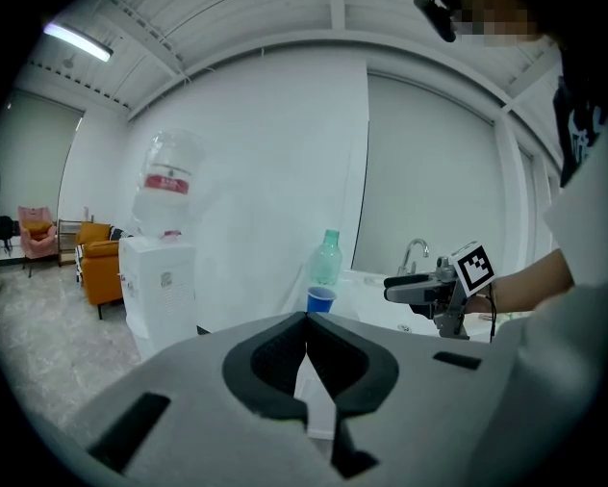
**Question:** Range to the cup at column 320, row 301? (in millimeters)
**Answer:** 320 millimeters

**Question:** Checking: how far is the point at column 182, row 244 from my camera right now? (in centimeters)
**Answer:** 54.9 centimeters

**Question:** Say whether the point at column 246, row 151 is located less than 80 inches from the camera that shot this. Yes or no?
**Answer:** yes

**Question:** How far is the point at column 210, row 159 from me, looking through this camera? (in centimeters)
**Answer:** 87.2 centimeters

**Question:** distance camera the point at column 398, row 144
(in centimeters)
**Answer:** 79.4 centimeters

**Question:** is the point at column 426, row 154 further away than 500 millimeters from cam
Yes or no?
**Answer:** yes

